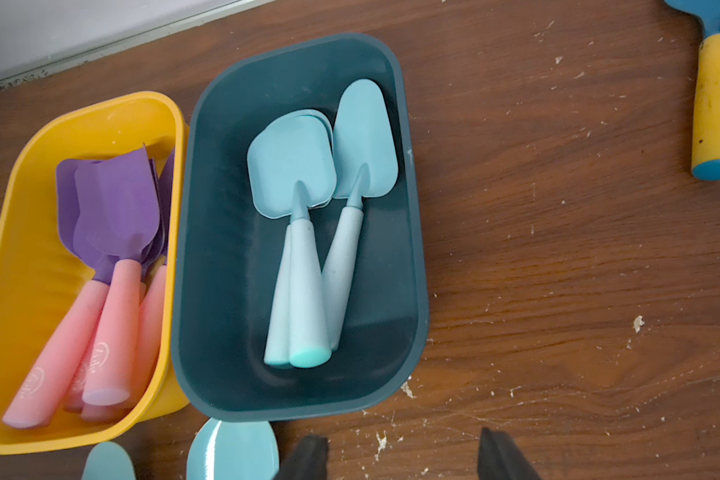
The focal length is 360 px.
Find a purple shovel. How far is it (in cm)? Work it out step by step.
Position in the image: (119, 212)
Opposite edges: (115, 157), (124, 401)
Span in pixels = sqrt((124 - 115)**2 + (401 - 157)**2) = 244 px
Physical span ~ 20.1 cm
Depth = focal length * physical span / span in pixels = 360 * 20.1 / 244 = 29.7 cm
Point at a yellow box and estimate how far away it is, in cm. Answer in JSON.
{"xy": [37, 277], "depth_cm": 31.4}
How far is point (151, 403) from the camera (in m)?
0.23
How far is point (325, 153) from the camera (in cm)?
29.7
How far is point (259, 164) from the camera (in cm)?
30.8
